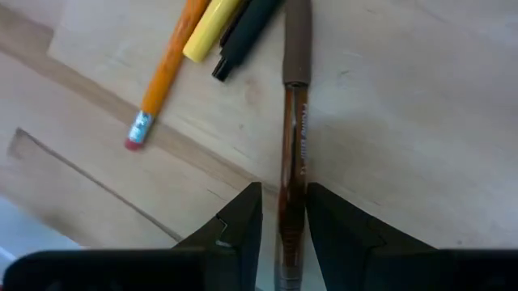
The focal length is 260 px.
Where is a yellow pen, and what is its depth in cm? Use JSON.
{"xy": [212, 29], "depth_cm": 11.1}
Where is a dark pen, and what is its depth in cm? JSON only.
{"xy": [246, 36], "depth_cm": 10.9}
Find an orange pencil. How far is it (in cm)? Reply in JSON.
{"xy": [166, 69], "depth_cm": 11.7}
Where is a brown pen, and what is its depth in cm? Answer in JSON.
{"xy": [295, 138], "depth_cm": 10.5}
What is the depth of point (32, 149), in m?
0.137
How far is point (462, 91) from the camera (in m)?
0.097
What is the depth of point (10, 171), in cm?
14.1
